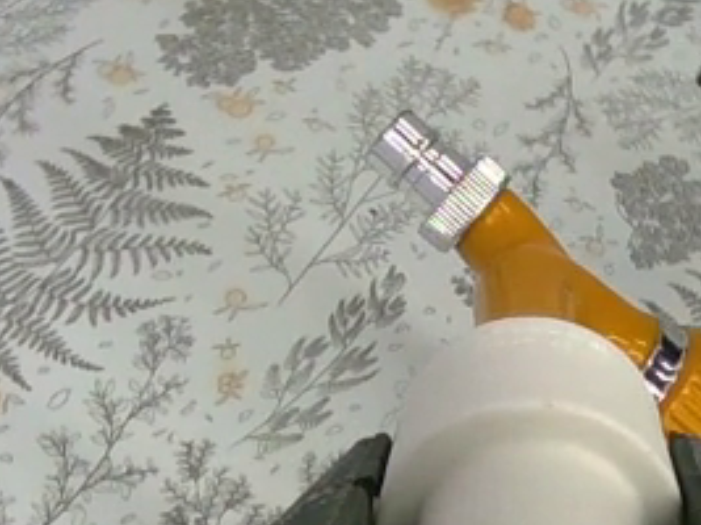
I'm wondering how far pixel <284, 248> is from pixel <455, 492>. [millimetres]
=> around 380 mm
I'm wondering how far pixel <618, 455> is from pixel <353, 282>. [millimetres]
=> around 367 mm
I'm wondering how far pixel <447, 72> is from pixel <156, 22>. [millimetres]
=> around 149 mm
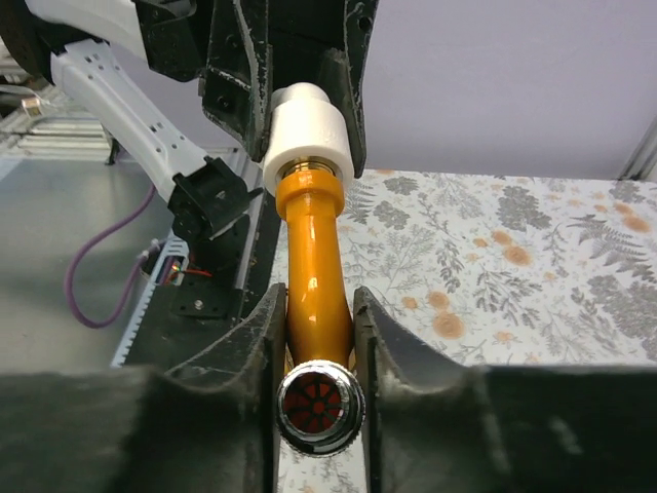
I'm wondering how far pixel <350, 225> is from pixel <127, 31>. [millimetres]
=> around 388 mm
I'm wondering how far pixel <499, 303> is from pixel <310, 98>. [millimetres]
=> around 444 mm
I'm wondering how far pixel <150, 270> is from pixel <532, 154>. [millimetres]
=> around 727 mm
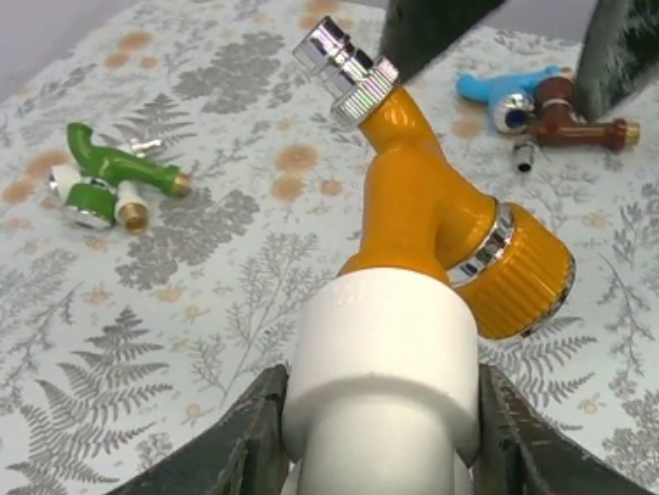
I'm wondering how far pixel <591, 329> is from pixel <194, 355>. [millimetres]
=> around 285 mm
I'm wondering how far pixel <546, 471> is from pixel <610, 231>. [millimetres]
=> around 489 mm
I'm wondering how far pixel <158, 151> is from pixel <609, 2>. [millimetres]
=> around 551 mm
